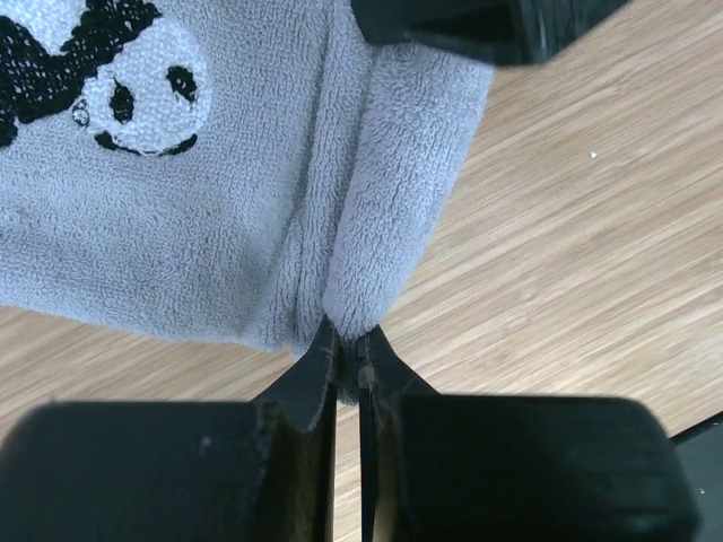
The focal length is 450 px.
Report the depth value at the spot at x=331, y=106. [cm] 12.9 centimeters.
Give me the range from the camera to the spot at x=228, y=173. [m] 0.134 meters.
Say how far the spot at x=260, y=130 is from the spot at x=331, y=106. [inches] 0.9 inches.
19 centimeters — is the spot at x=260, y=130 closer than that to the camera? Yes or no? Yes.
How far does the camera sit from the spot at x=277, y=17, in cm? 12.2 centimeters.
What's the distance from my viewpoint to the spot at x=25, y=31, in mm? 113 millimeters.
